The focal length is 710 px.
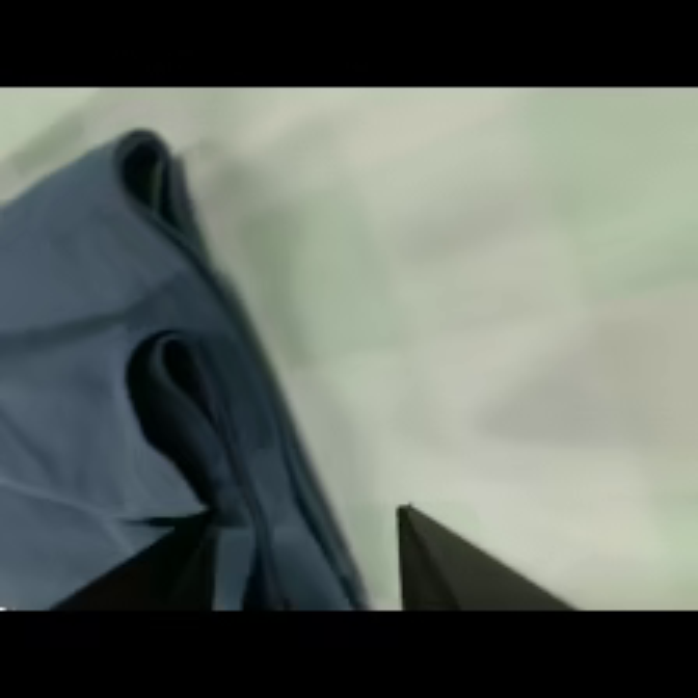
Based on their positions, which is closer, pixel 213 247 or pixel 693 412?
pixel 693 412

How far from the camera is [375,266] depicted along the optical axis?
0.555ft

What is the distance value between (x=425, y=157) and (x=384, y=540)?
0.342 feet

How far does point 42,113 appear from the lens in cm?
21.7

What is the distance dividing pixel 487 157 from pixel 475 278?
25 mm

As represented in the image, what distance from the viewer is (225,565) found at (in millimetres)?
211

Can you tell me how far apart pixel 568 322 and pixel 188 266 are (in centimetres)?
9.7

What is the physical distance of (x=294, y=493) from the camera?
0.202 m

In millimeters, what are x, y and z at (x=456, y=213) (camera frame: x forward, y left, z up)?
(152, -33, 37)

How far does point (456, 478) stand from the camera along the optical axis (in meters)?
0.179

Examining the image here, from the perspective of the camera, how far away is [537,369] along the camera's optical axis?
15.4 cm

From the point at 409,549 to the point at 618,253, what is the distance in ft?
0.281

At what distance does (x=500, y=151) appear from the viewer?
14.1cm

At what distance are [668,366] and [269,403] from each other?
99 mm

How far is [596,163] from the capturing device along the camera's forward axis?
5.20 inches

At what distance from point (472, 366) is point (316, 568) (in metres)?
0.079

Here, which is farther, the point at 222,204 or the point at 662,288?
the point at 222,204

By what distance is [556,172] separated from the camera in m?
0.137

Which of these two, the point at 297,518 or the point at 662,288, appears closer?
the point at 662,288

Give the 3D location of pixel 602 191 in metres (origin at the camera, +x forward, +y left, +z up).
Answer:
(0.133, -0.056, 0.037)

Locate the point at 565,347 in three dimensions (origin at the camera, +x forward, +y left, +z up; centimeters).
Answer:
(14.9, -5.5, 0.8)
